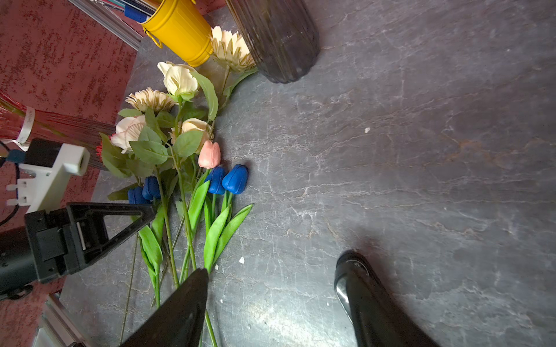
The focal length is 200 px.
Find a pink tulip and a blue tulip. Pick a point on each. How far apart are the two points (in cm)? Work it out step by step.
Pink tulip: pixel (209, 156), depth ~ 32.4 cm
Blue tulip: pixel (234, 182), depth ~ 28.9 cm
Gap across the image ~ 6.2 cm
Depth gap = 32.4 - 28.9 = 3.5 cm
Straight-line distance = sqrt(gap across the image**2 + depth gap**2) = sqrt(6.2**2 + 3.5**2) = 7.1 cm
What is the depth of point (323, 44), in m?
0.305
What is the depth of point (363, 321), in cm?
8.1
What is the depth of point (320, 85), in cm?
29.1
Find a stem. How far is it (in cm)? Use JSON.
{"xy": [157, 171], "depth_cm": 36.8}
